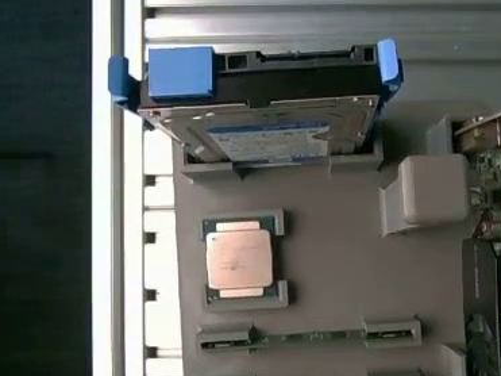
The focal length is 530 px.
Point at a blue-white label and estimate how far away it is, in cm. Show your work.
Pixel: (285, 142)
Edge pixels: (218, 146), (325, 140)
Size in pixels = √((325 - 218)² + (146 - 140)²) = 107 px
Real size ≈ 5.8 cm
Depth = focal length × real size / size in pixels = 530 × 5.8 / 107 = 28.7 cm
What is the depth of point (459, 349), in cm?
35.4
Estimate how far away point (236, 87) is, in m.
0.22
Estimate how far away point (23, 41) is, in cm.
123.9
